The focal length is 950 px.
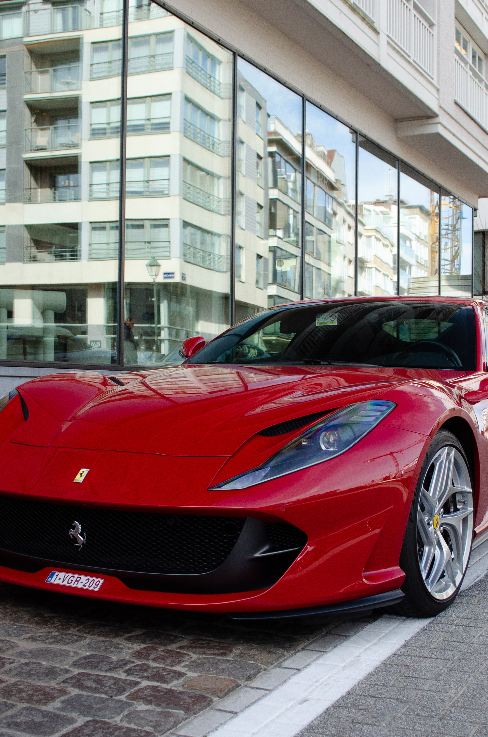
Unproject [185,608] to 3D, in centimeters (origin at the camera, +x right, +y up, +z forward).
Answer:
(-19, -77, 303)

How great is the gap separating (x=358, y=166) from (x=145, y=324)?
7.25 meters

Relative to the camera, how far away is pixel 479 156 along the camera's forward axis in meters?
20.3

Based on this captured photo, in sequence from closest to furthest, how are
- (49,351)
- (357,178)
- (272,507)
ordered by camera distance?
1. (272,507)
2. (49,351)
3. (357,178)

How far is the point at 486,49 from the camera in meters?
22.6

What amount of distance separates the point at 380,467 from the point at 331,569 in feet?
1.30

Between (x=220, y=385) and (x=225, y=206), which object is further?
(x=225, y=206)

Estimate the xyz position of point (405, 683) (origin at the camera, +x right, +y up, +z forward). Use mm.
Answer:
(491, -957, 2849)

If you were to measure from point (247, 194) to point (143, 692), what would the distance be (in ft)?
34.9

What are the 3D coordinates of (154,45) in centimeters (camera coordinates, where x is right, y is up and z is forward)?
(-101, 365, 1086)

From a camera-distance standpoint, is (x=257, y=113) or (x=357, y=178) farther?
(x=357, y=178)

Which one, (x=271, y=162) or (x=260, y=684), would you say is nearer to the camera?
(x=260, y=684)

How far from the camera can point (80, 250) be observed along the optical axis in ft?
32.1

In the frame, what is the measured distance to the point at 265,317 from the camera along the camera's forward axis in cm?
515

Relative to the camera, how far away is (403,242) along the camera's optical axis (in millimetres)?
19140

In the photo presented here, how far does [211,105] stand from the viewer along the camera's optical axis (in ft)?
39.3

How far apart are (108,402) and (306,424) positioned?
87 centimetres

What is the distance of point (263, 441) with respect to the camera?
3205 mm

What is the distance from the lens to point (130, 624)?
341 centimetres

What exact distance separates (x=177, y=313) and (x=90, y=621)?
8080 millimetres

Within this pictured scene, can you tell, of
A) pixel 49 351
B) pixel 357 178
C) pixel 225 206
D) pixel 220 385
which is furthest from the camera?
pixel 357 178

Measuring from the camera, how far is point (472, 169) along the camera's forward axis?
21.1m

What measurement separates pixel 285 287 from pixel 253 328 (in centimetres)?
909
